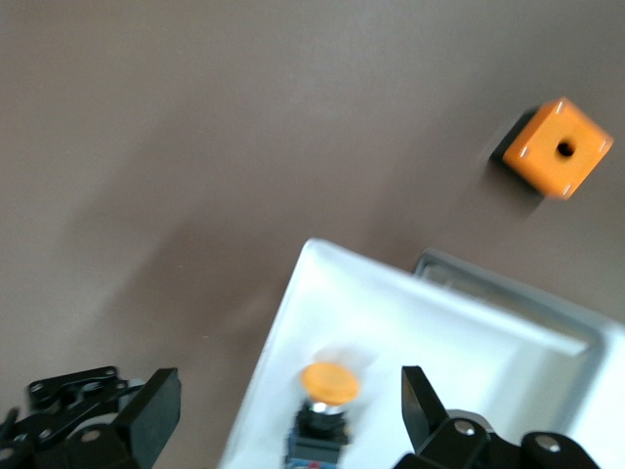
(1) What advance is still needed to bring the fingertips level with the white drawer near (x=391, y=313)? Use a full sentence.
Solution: Projected onto the approach axis, the distance from the fingertips to the white drawer near (x=391, y=313) comes to 8.8 cm.
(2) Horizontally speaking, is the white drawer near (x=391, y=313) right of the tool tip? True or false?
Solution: true
